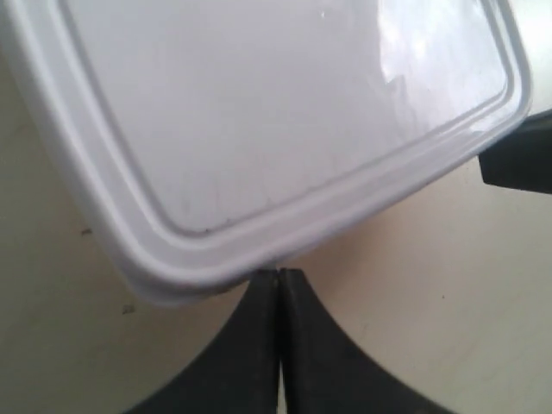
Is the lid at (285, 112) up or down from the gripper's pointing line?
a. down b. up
b. up
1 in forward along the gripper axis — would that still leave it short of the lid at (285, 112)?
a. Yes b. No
a. Yes
